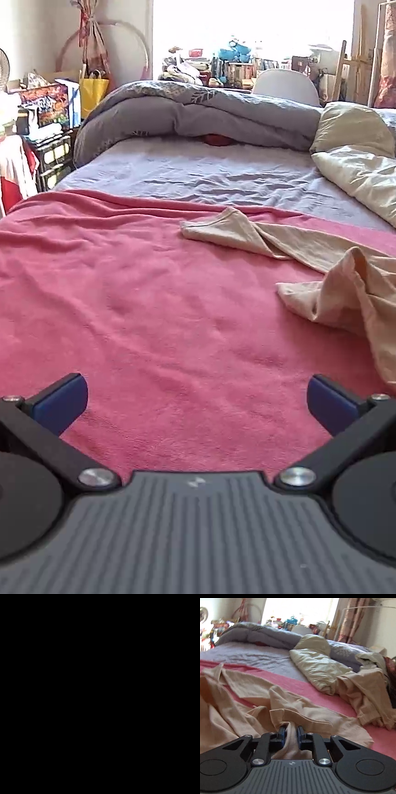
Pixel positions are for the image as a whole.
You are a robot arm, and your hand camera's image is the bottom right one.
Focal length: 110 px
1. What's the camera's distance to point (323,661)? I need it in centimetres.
Somewhere near 55.8 cm.
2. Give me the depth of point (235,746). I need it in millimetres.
Point (235,746) sits about 71 mm away.
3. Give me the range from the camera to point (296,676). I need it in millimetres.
Close to 480 mm.
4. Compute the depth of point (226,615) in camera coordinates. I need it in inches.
62.7 in.
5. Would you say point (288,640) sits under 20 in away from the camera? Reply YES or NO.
NO.
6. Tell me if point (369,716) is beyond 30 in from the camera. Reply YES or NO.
NO.
